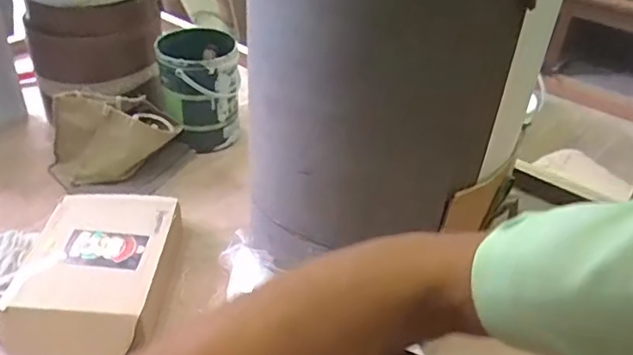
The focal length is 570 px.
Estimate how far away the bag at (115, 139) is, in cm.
113.7
